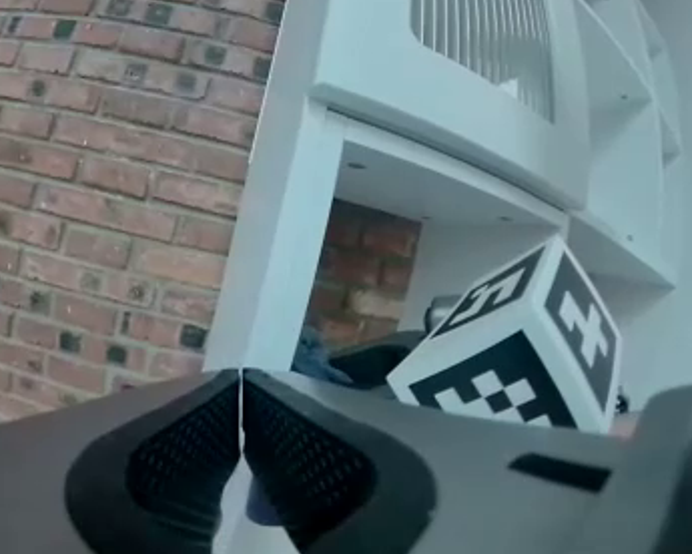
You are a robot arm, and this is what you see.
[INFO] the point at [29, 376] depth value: 13 inches
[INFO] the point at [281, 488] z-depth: 4 inches
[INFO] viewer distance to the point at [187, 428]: 3 inches
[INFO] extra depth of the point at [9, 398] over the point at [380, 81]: 6 inches
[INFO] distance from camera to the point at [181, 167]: 15 inches
